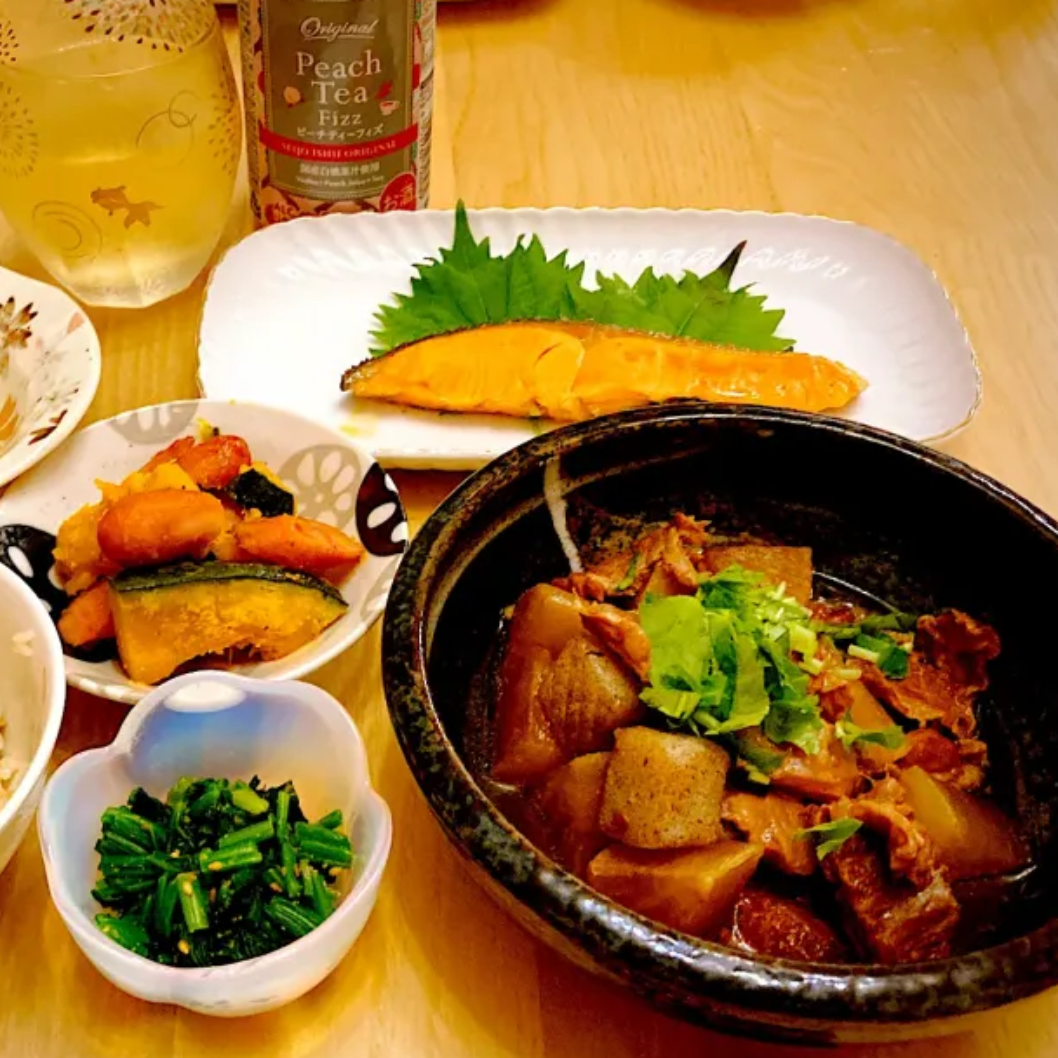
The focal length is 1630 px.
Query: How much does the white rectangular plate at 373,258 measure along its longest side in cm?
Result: 23.5 cm
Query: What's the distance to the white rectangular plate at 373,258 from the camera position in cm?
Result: 53.0 cm
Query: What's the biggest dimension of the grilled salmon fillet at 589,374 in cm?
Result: 15.1 cm
